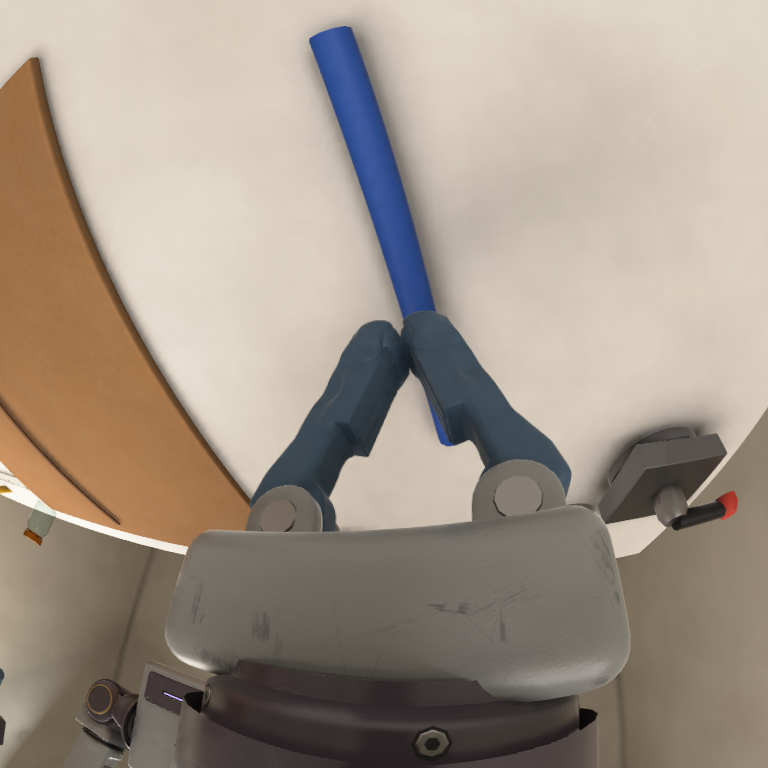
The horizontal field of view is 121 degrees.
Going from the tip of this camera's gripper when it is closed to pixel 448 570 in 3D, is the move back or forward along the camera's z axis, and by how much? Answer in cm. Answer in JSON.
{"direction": "back", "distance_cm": 8.0}

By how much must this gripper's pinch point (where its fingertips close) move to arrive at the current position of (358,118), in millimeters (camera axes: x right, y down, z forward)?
(-16, -77, -19)

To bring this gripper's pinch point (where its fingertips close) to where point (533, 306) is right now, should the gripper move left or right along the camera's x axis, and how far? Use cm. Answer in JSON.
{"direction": "right", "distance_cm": 6.7}

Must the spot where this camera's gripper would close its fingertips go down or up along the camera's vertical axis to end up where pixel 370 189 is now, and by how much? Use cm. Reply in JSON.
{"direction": "up", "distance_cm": 5.8}

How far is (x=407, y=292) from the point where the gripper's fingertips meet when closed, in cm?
3.8

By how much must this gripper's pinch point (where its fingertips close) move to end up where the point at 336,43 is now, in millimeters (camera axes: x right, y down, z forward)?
(-23, -99, -39)

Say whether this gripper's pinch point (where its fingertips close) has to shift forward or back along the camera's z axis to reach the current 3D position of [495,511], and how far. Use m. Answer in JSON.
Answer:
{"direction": "back", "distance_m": 0.061}

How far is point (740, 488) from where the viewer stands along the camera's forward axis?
30.16 inches

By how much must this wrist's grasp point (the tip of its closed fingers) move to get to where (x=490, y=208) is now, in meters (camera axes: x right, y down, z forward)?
(0.037, -0.059, 0.014)

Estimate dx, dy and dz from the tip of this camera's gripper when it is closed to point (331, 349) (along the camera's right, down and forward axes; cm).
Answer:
(-3.6, -0.4, 7.2)

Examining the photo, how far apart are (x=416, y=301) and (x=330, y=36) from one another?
0.370ft

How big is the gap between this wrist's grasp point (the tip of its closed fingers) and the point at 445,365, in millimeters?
30

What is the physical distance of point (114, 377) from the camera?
21.0 cm

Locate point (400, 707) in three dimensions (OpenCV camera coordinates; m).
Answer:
(0.002, 0.035, 0.028)

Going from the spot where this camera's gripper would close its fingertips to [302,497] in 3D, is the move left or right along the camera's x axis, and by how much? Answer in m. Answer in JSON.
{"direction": "left", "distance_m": 0.025}

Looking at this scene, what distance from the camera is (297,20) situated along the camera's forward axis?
0.084 m

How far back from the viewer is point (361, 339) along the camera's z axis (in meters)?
0.109

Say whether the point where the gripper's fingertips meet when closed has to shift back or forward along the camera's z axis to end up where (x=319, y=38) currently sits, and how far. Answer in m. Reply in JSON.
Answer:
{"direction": "back", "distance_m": 0.041}
